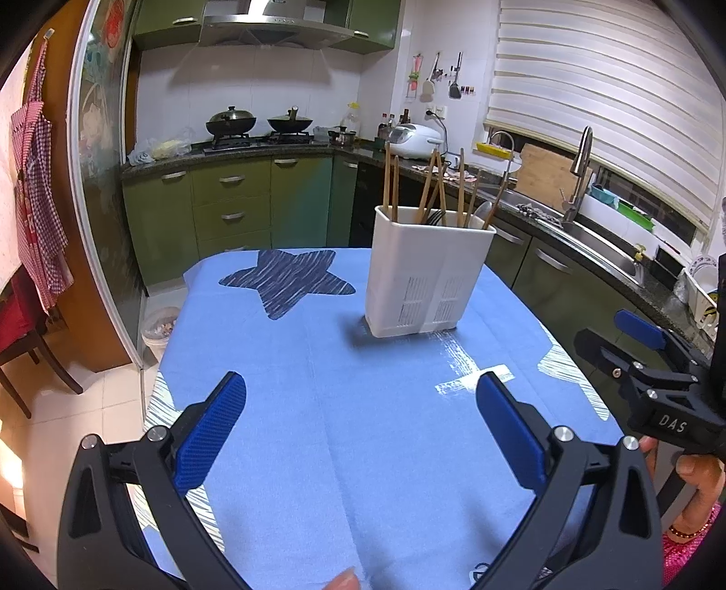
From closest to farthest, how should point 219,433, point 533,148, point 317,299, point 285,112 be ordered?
point 219,433, point 317,299, point 533,148, point 285,112

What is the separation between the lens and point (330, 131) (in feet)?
5.467

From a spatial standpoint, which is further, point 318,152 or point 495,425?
point 318,152

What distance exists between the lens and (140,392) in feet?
2.955

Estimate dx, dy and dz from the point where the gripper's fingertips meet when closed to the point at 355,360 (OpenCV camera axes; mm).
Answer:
(-5, 39, 199)

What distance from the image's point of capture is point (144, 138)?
1213 mm

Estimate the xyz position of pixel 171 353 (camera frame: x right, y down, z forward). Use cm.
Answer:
(-23.8, 6.9, 28.9)

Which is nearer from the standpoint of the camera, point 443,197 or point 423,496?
point 423,496

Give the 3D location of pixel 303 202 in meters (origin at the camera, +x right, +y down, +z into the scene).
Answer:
(-0.361, -0.604, 1.670)

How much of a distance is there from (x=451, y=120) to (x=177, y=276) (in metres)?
1.942

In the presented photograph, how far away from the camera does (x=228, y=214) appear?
4.706 feet

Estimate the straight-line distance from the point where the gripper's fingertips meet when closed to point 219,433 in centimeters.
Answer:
7.1

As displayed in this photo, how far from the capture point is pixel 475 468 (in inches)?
8.73

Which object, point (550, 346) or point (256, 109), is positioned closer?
point (550, 346)

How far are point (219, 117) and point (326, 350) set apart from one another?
63.70 inches

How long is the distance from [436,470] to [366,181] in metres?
1.398

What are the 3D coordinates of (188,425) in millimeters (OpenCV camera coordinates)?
(-54, 40, 69)

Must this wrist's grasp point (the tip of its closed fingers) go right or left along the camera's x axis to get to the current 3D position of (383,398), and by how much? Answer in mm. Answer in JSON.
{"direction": "right", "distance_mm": 25}

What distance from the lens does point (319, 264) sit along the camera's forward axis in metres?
0.501

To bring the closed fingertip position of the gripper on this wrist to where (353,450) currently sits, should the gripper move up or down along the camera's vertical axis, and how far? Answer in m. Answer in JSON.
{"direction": "down", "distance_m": 0.107}

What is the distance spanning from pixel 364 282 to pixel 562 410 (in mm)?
369

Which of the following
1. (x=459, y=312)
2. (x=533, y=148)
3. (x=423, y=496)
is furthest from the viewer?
(x=533, y=148)

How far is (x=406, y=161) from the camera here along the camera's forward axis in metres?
1.312

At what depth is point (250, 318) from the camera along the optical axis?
36.4 centimetres

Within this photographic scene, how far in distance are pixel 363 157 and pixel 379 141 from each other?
0.477 metres

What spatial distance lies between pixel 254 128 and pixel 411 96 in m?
1.147

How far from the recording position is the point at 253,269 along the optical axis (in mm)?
467
